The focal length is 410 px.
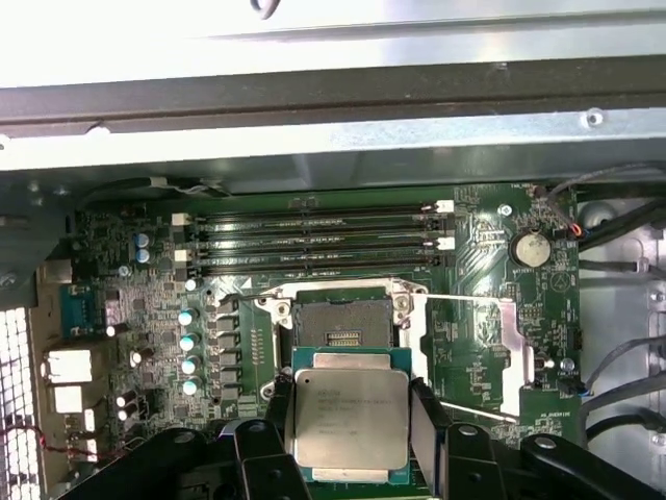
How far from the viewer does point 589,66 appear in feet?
0.304

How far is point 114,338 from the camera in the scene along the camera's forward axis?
0.249 m

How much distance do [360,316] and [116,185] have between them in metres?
0.147

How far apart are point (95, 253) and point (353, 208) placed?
15.9cm

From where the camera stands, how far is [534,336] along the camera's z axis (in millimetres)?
249

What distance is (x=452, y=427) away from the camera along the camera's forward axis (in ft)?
0.362

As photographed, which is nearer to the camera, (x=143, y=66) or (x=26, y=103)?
(x=26, y=103)

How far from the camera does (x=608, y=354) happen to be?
0.862ft

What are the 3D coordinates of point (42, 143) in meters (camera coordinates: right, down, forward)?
(-0.068, -0.027, 0.097)

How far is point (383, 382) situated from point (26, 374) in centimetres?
18.9

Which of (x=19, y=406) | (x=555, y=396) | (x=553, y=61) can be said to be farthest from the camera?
(x=555, y=396)

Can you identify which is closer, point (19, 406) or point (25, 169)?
point (25, 169)

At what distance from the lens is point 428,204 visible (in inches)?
9.45

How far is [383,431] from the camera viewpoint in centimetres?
15.0

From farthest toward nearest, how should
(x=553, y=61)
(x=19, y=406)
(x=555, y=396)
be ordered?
(x=555, y=396)
(x=19, y=406)
(x=553, y=61)

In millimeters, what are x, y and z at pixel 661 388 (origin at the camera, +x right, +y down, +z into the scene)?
(154, 61, 190)

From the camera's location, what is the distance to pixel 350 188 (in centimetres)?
24.4

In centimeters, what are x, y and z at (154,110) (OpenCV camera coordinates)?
(-4.1, -3.4, 9.6)

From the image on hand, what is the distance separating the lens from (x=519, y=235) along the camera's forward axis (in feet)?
0.800

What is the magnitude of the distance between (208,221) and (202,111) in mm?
155

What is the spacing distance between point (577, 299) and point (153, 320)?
258mm

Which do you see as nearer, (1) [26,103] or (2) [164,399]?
(1) [26,103]

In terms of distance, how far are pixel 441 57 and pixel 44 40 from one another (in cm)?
25.0
